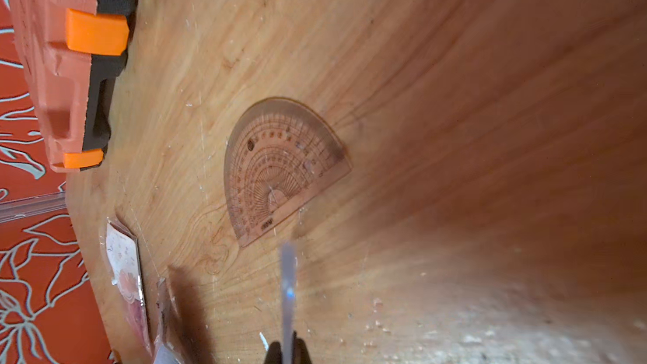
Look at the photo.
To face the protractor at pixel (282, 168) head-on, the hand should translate 0.004m left and 0.031m up.
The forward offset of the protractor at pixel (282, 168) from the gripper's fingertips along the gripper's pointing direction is 0.072m.
